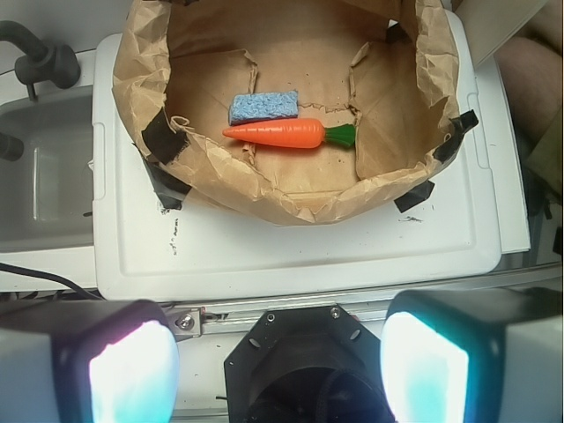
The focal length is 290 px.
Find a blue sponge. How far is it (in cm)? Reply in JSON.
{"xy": [263, 105], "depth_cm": 27.3}
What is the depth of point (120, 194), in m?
0.300
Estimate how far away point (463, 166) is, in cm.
28.9
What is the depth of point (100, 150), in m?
0.305
